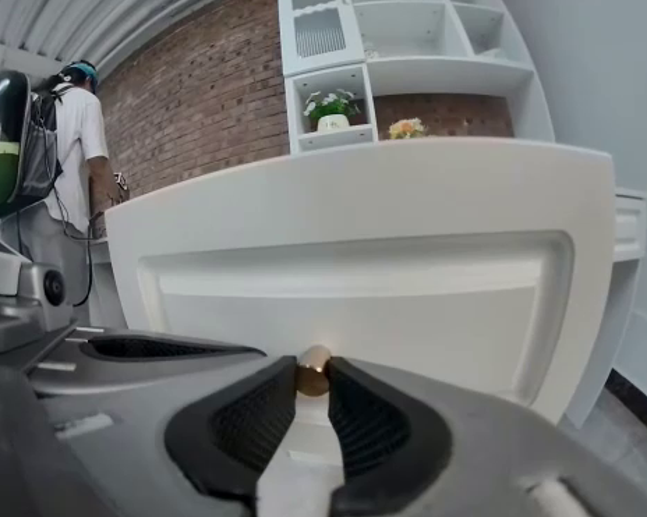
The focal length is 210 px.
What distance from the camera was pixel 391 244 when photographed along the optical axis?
100mm

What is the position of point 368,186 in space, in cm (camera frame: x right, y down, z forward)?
(2.2, -3.4, 9.5)

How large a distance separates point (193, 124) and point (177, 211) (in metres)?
1.388

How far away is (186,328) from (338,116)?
0.790 meters

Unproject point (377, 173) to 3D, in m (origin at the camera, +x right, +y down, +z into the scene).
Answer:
(0.026, -0.040, 0.094)

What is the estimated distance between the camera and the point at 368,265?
0.104 meters

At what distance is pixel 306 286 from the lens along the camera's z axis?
0.359 ft

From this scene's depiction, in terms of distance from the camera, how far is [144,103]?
1.039m

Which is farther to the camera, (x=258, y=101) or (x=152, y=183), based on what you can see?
(x=152, y=183)

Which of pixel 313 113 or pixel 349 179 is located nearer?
pixel 349 179

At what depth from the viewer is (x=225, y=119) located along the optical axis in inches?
38.72

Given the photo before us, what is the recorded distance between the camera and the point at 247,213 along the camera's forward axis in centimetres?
10.5

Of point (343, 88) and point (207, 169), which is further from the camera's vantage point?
point (207, 169)

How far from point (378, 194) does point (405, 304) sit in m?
0.056

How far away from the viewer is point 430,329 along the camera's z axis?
0.102 metres

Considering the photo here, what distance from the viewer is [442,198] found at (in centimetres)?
9.1

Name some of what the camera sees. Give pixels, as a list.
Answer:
- small brass knob (314, 372)
- green backpack (17, 159)

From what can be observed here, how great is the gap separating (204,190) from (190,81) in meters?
1.603
